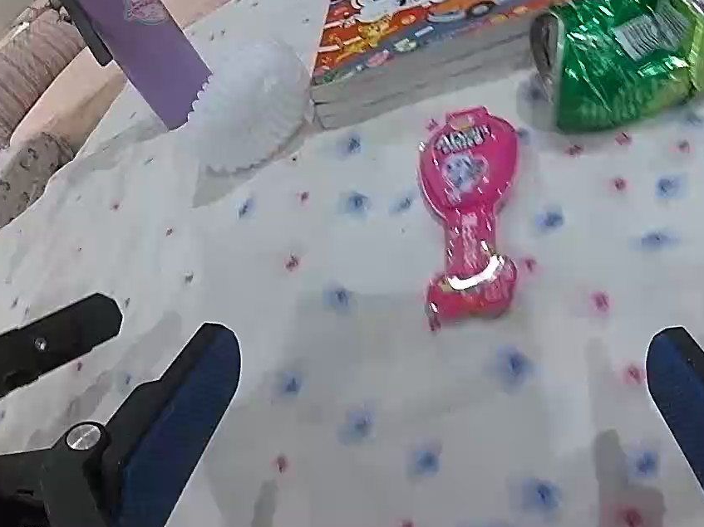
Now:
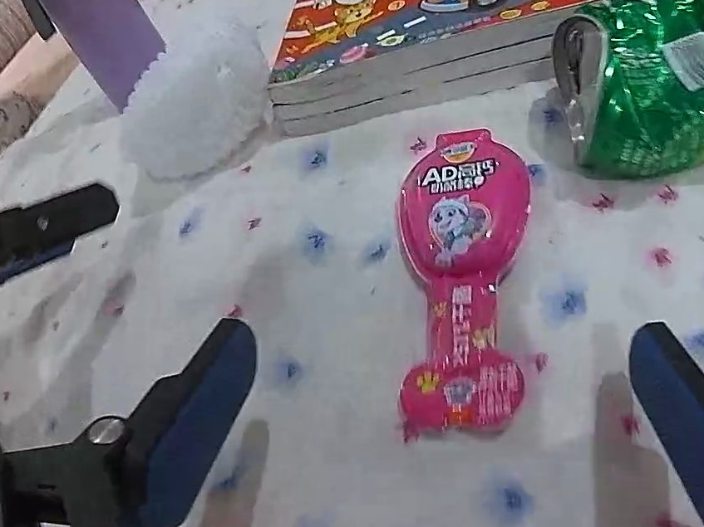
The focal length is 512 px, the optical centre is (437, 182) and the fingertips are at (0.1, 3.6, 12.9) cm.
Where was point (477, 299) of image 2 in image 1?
[480, 222]
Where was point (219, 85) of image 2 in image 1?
[266, 94]
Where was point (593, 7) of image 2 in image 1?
[558, 5]
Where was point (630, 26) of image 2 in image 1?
[588, 17]
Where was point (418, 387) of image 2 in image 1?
[439, 288]
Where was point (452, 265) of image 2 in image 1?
[461, 200]
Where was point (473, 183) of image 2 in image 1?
[474, 142]
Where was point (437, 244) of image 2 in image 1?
[449, 186]
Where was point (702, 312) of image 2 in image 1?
[652, 219]
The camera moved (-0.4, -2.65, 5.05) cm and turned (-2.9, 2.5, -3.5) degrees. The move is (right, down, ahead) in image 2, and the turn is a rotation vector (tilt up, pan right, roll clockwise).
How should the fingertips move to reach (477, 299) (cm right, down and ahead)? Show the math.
Same point in image 1: (480, 222)
Lens distortion: small
With the camera's turn undone = (480, 222) rotated by (2.9, -2.5, 3.5) degrees = (456, 198)
Disparity in y = 198 - 299 = -101 px
Pixels from centre = 198 - 182 = 16 px
Depth = (focal length * move down - pixels from centre * move ahead) / disparity = (512 * (-2.65) - 16 * 5.05) / (-101) = (-1356.8 - 80.8) / (-101) = -1437.6 / (-101) = 14.2 cm
Right of the camera = (x - centre x) * depth / focal length = (477 - 437) * 14.2 / 512 = 1.1 cm
Down from the camera = (y - centre y) * depth / focal length = (299 - 182) * 14.2 / 512 = 3.2 cm
Offset = (right, down, depth) - fingertips = (1.1, 3.2, 14.2) - (0.1, 3.6, 12.9) = (1.0, -0.4, 1.3) cm
Would closing now pinch that exact spot? maybe
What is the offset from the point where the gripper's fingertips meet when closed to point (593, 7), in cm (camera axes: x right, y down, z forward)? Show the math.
Same point in image 1: (558, 5)
Lens distortion: significant, but it mostly cancels in the depth
With the camera's turn undone = (558, 5) rotated by (2.9, -2.5, 3.5) degrees = (548, -15)
Disparity in x = 548 - 593 = -45 px
Pixels from centre = 548 - 437 = 111 px
Depth = (focal length * move right - pixels from centre * move ahead) / disparity = (512 * (-0.4) - 111 * 5.05) / (-45) = (-204.8 - 560.55) / (-45) = -765.35 / (-45) = 17.0 cm
Right of the camera ~ 5.6 cm
Down from the camera ~ -6.3 cm
Offset = (right, down, depth) - fingertips = (5.6, -6.3, 17.0) - (0.1, 3.6, 12.9) = (5.5, -9.9, 4.1) cm
Would closing now pinch that exact spot? no
